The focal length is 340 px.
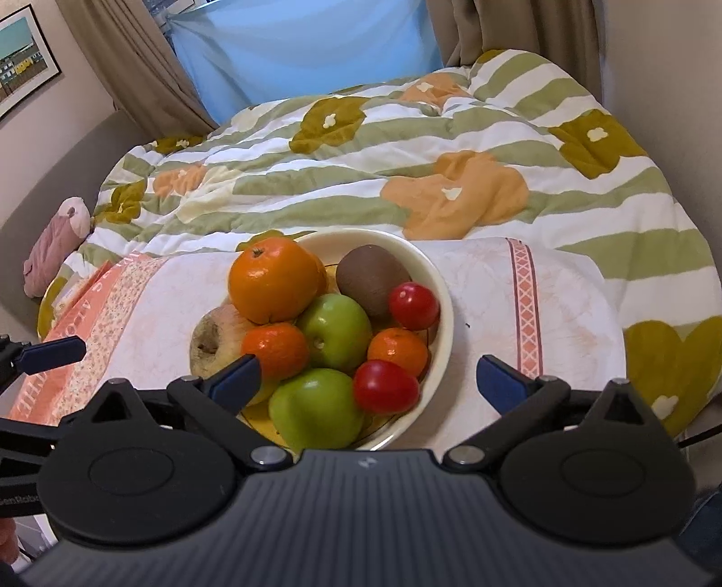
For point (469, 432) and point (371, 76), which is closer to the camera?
point (469, 432)

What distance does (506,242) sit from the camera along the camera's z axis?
285mm

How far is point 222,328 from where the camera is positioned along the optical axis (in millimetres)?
206

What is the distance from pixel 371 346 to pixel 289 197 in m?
0.63

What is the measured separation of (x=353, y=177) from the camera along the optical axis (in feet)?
2.37

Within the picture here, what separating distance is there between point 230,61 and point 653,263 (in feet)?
5.53

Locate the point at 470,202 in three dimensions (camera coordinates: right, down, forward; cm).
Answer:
(18.5, -13.6, 56.1)

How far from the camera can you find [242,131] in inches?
44.64

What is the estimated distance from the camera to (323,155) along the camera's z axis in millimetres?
808

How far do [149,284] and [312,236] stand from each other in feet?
0.92

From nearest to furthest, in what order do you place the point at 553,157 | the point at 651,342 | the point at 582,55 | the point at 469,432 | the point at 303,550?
the point at 303,550, the point at 469,432, the point at 651,342, the point at 553,157, the point at 582,55

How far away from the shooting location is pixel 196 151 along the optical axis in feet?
3.89

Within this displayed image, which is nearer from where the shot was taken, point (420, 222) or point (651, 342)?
point (651, 342)

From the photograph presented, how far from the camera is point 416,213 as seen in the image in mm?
594

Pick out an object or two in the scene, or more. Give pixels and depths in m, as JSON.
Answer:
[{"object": "small mandarin", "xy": [275, 350], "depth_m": 0.180}, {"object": "russet apple", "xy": [217, 336], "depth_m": 0.206}, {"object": "red tomato", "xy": [386, 387], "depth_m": 0.174}, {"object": "cream bowl", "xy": [445, 298], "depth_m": 0.215}, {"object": "large orange", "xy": [273, 280], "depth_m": 0.192}, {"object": "green-striped flowered quilt", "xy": [451, 135], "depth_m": 0.677}]

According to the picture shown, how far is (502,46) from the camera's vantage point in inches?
32.38

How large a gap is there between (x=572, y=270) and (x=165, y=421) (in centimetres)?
26.9

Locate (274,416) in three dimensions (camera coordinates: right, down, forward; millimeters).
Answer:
(-54, 81, 183)
